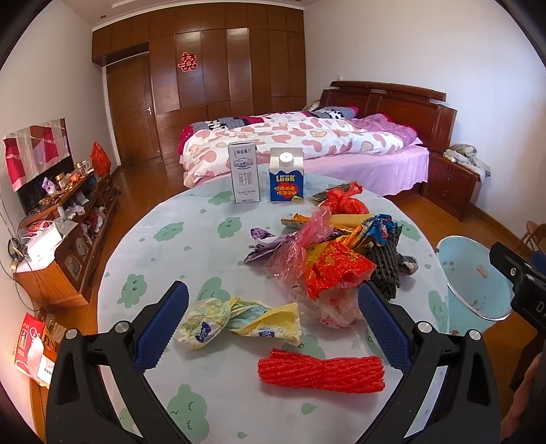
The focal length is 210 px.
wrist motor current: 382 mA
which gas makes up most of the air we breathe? nitrogen
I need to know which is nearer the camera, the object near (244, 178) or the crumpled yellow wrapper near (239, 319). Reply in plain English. Should be the crumpled yellow wrapper.
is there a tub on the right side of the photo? yes, there is
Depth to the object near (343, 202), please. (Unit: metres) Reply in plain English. Around 0.37 m.
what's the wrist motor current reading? the wrist motor current is 382 mA.
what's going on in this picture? a black two-part gripper is held over a pale patterned table scattered with crumpled wrappers and a couple of cartons, in a bedroom with a bed and a big wooden wardrobe behind.
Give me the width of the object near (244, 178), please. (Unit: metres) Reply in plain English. About 0.06 m, judging by the image.
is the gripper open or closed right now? it's open
